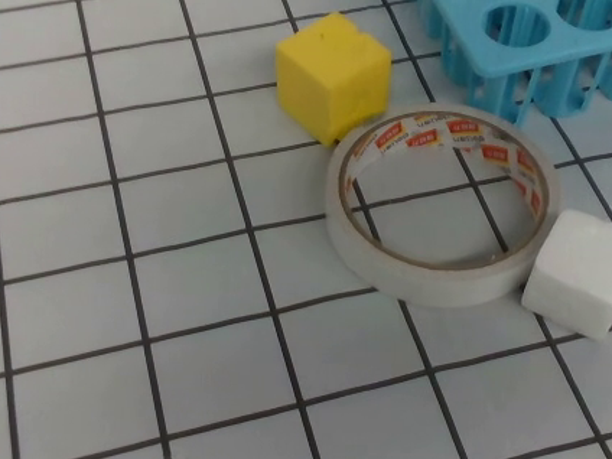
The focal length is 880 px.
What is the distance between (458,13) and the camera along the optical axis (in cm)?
37.8

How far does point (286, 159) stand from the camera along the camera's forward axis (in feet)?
1.30

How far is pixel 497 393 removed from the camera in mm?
320

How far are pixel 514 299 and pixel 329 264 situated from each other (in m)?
0.08

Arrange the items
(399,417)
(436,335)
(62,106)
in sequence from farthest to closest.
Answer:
1. (62,106)
2. (436,335)
3. (399,417)

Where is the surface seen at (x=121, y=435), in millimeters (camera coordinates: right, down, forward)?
(-65, 73, 312)

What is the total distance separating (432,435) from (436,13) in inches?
8.61

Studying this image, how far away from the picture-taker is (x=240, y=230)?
14.59 inches

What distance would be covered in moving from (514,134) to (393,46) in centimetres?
9.6

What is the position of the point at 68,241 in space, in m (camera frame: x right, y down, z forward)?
(-0.097, 0.005, 0.367)

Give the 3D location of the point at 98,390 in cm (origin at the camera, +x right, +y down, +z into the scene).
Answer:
(-7.5, 5.9, 32.3)

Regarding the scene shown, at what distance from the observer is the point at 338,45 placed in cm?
38.6

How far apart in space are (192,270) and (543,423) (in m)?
0.15

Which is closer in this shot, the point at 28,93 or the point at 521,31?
the point at 521,31

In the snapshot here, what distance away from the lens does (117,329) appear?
340 millimetres

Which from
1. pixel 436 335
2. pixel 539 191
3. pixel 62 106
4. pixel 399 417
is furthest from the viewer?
pixel 62 106

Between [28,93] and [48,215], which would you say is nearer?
[48,215]

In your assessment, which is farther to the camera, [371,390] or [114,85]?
[114,85]

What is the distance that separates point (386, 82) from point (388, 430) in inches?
6.28

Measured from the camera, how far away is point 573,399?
0.32m

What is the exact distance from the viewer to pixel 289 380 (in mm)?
324

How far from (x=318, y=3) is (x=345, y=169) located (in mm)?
137

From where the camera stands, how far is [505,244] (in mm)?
364
